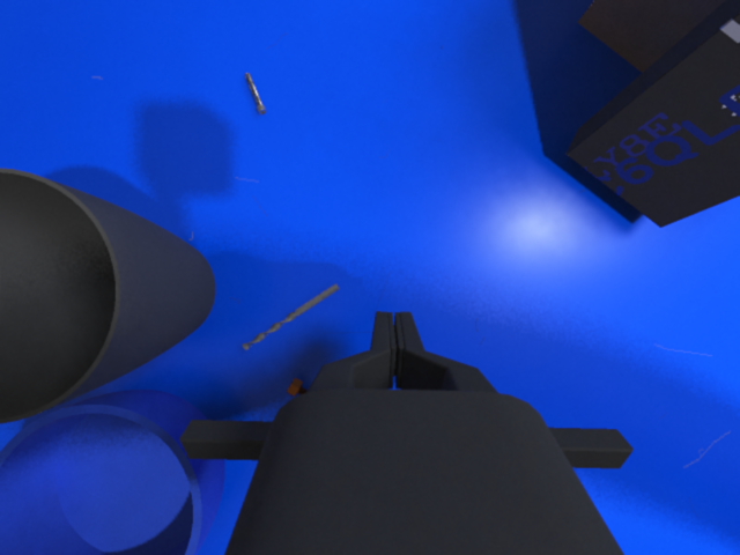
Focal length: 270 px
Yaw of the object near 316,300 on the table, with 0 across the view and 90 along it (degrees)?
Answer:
33
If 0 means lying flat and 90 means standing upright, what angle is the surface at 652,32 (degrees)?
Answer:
90
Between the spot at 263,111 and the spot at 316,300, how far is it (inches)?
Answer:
4.2
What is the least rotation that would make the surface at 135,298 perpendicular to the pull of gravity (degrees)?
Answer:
89
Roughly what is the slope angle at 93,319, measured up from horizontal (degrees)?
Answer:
77
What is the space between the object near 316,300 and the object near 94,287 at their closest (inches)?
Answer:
0.9
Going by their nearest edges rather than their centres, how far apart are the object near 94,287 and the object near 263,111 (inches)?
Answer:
3.1
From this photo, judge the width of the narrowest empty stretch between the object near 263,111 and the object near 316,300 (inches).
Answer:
4.0
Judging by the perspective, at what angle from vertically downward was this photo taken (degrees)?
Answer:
2
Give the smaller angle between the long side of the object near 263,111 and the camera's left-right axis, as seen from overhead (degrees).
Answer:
68
